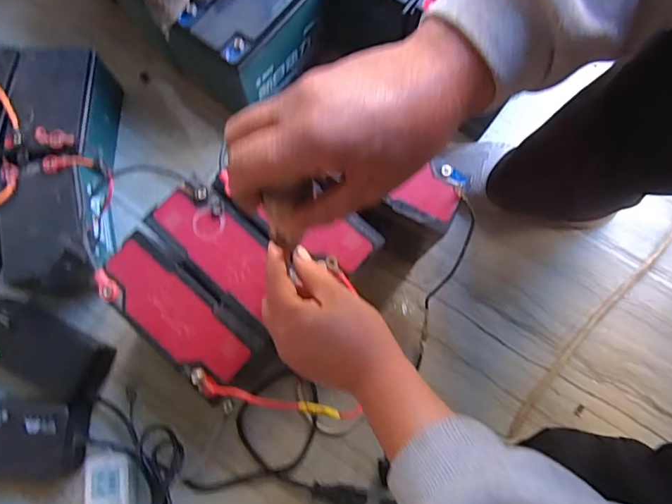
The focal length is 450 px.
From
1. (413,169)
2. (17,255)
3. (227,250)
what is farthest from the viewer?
(17,255)

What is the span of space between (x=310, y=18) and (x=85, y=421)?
56.9 cm

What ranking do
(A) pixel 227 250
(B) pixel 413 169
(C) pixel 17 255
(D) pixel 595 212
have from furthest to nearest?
(D) pixel 595 212
(C) pixel 17 255
(A) pixel 227 250
(B) pixel 413 169

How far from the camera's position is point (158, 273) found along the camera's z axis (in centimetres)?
44.0

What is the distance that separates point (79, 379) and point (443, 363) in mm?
440

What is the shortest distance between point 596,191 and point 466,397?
28.9 cm

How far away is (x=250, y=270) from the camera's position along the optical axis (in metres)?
0.444

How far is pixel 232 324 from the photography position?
1.412 ft

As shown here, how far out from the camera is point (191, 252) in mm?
443

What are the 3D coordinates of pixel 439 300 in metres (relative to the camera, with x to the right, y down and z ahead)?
(0.135, 0.064, 0.601)

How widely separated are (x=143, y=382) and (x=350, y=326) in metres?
0.391

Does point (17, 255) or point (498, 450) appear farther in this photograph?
point (17, 255)

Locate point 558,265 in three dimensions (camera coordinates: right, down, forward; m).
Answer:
(0.296, 0.017, 0.616)

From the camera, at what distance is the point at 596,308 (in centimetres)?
59.9

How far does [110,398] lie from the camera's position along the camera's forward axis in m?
0.557

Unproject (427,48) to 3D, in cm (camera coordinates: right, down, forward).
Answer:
(4.6, -10.2, 22.7)

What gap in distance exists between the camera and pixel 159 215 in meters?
0.449

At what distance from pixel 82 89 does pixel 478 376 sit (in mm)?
619

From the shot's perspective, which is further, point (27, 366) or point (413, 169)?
point (27, 366)

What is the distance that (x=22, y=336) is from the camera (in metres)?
0.515

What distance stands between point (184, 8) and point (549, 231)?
1.758 feet

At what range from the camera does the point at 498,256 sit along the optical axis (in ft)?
2.032
